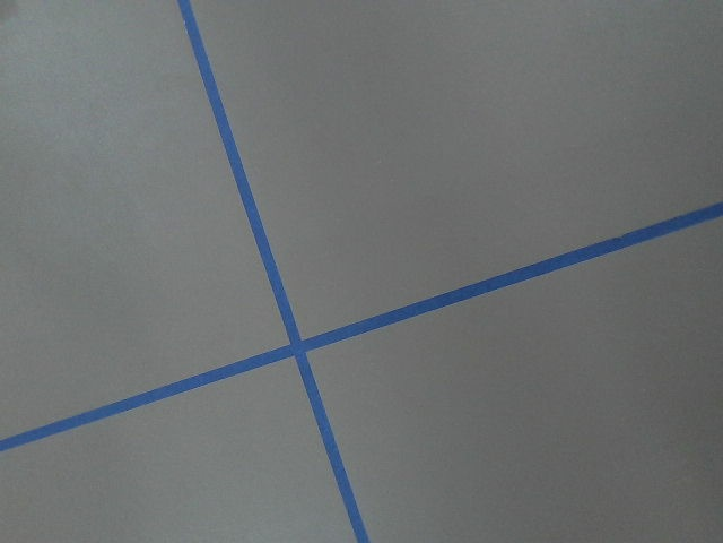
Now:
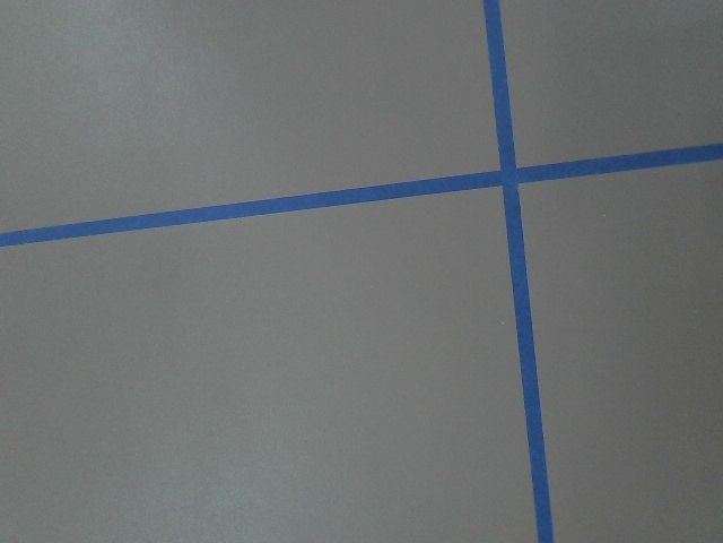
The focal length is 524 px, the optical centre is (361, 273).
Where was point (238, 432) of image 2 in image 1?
out of view
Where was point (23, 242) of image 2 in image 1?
out of view
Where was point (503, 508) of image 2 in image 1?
out of view
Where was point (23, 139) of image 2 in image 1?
out of view
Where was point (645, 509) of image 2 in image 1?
out of view
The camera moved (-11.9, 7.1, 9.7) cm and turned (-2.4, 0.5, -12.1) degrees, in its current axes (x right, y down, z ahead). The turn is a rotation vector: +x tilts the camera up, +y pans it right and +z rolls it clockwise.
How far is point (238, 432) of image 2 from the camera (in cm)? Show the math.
Same point in image 1: out of view, so can't triangulate
Depth ~ 36.7 cm
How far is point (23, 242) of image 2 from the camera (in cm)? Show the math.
Same point in image 1: out of view, so can't triangulate
Depth ~ 38.4 cm
